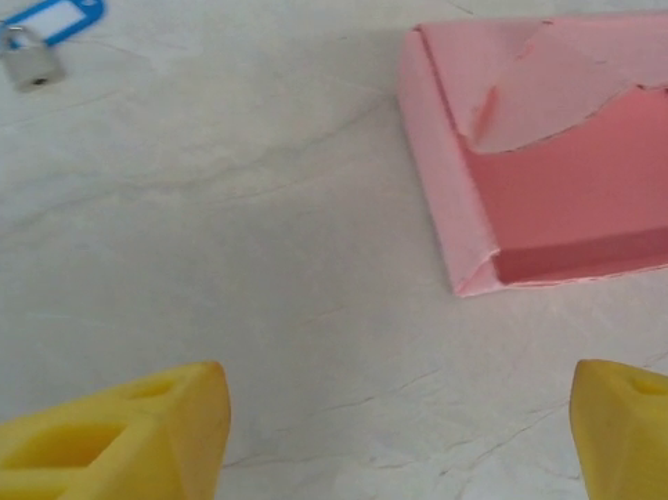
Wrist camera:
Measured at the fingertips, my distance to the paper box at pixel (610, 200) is 18.8 centimetres.
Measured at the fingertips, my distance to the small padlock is 22.1 centimetres.
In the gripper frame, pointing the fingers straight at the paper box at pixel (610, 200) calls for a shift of 9.9 centimetres to the right and 4.3 centimetres down.
